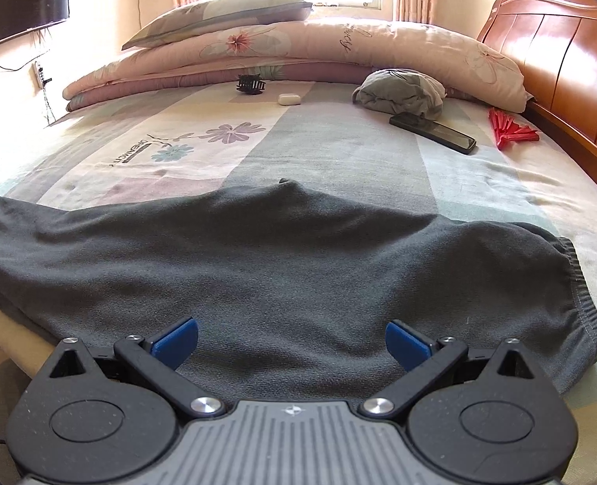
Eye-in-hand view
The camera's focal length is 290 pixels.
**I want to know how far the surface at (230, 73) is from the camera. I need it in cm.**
81.5 centimetres, roughly.

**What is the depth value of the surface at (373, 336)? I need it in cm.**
Around 17.3 centimetres.

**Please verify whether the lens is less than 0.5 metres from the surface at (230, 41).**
No.

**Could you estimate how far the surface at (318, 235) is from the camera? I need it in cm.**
Somewhere near 24.1 centimetres.

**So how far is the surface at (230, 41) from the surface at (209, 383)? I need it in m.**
Best guess: 0.925 metres.

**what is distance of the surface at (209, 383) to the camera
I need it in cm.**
It's 15.0 centimetres away.

